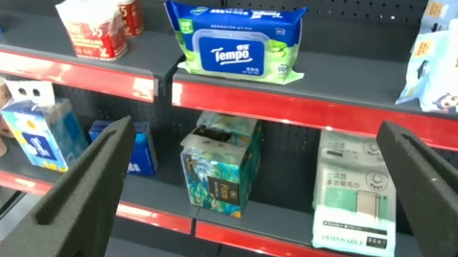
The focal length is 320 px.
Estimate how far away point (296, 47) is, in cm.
44.6
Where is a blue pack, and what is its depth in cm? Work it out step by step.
Position in the image: (238, 42)
Edges: (232, 78), (236, 9)
Apparent size = sqrt((236 - 232)**2 + (78 - 9)**2) = 69 px
Physical size ~ 9.6 cm
Depth = focal length * physical size / apparent size = 320 * 9.6 / 69 = 44.5 cm
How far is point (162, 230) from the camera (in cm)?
108.4
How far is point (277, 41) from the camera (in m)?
0.429
